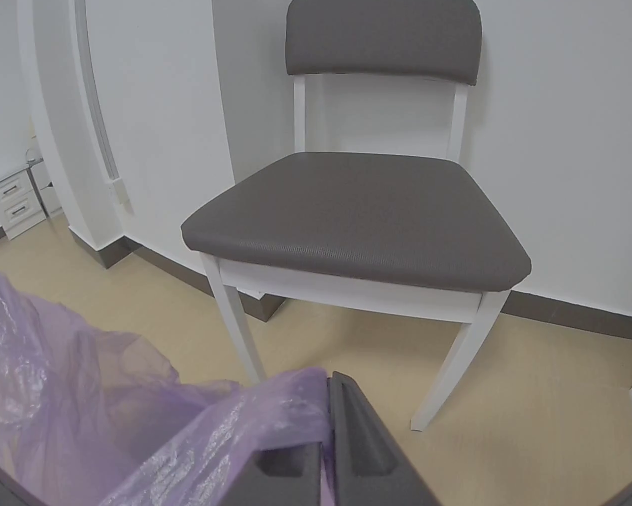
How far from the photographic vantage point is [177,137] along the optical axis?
52.2 centimetres

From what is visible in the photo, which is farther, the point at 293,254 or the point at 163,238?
the point at 163,238

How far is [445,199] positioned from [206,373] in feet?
2.106

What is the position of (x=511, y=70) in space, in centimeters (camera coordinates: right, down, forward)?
(39.7, -36.8, 37.2)

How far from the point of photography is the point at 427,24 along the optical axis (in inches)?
13.81

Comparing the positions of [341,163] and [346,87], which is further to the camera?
[346,87]

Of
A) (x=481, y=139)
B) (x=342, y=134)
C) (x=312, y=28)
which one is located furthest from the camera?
(x=342, y=134)

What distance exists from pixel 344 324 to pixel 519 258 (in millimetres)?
549

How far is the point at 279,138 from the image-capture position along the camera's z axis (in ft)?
1.939

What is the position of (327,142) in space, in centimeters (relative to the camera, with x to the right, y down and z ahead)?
(3.0, -29.7, 66.0)

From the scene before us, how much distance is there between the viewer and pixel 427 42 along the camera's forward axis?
0.369 m

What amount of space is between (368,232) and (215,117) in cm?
39.3

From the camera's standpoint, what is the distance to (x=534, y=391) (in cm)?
45.7

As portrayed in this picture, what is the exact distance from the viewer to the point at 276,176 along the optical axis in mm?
408

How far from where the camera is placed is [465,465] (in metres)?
0.373

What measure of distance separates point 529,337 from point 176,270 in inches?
45.07

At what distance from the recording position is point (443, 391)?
34.8 centimetres

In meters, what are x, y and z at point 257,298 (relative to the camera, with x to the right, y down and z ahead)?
(-0.156, 0.122, 0.683)

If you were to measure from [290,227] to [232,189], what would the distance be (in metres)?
0.162

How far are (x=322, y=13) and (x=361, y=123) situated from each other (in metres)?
0.270

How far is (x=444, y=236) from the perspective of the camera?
0.235 meters

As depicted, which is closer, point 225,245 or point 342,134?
point 225,245

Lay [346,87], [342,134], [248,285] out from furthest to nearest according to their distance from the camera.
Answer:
1. [342,134]
2. [346,87]
3. [248,285]
